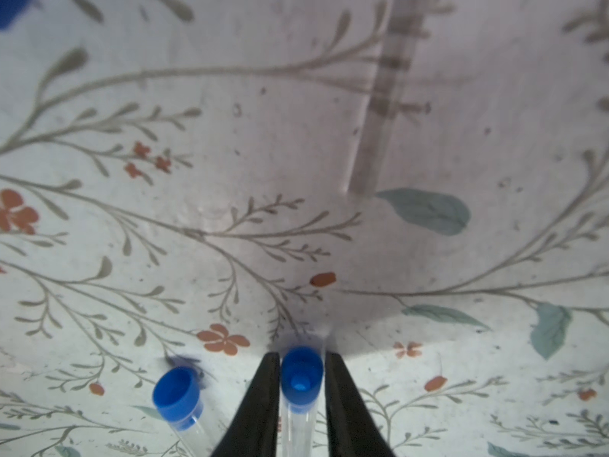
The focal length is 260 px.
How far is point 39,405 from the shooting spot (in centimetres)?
13.5

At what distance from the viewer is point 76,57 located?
0.052 metres

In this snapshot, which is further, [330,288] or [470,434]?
[470,434]

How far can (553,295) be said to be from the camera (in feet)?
0.260

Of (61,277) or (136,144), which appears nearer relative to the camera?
(136,144)

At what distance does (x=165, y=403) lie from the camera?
98mm

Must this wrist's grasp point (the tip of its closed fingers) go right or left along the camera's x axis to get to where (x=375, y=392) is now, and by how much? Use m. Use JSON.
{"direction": "right", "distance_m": 0.033}

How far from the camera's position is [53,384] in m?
0.122

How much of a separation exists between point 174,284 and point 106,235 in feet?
0.078

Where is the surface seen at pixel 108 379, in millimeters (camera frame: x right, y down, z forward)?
(-90, 64, 118)

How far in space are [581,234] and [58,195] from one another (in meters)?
0.141

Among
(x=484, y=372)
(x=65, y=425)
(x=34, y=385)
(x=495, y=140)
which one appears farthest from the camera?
(x=65, y=425)

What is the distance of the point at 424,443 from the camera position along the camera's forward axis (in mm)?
135

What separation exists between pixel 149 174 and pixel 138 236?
20 millimetres

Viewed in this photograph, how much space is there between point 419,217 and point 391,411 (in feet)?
0.320

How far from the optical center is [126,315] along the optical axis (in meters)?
0.094

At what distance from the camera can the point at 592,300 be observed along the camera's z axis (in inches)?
3.14

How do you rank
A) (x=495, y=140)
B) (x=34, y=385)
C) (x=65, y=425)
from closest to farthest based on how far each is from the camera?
1. (x=495, y=140)
2. (x=34, y=385)
3. (x=65, y=425)

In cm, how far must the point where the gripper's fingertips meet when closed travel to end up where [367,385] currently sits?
3.5

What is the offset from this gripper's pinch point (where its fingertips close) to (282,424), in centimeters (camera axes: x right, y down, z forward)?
(-0.9, 4.0, 3.0)

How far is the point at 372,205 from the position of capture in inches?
2.62

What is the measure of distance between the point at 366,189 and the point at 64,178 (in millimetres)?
79

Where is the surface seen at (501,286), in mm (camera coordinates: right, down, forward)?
(60, 16, 78)

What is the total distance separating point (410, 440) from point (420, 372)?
2.26 inches

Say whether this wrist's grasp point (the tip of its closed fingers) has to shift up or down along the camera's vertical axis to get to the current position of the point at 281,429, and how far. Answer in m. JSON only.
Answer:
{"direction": "down", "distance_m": 0.044}

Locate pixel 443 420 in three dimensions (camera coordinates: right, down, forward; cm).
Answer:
(6.5, 8.4, 12.2)

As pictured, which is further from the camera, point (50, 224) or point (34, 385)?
point (34, 385)
